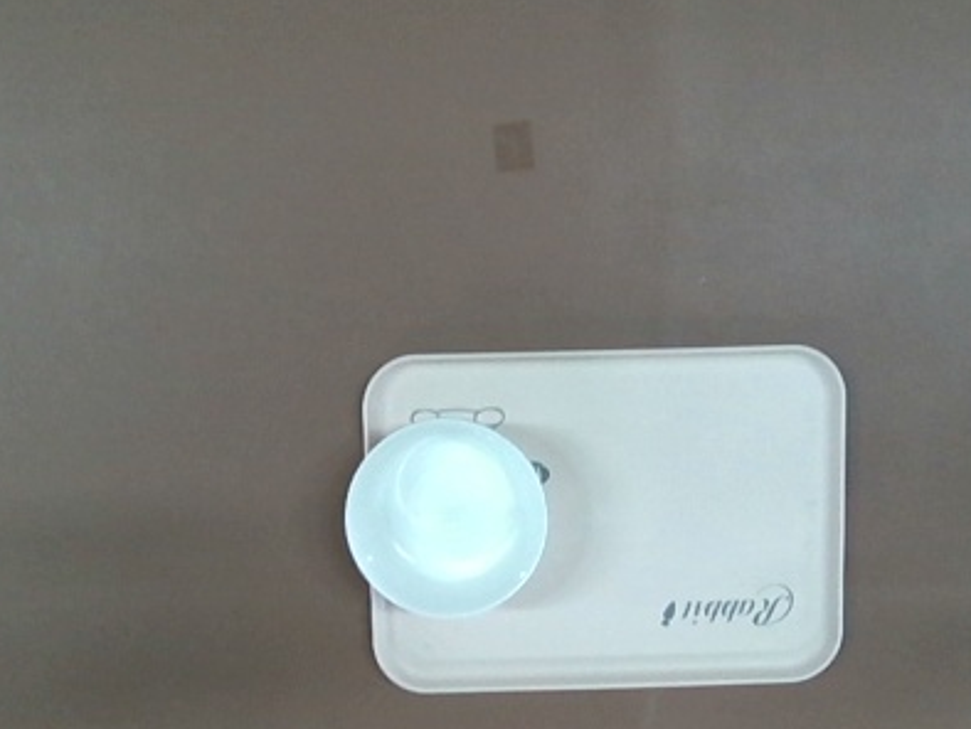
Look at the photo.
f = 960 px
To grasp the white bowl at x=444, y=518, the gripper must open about 4.7 inches.
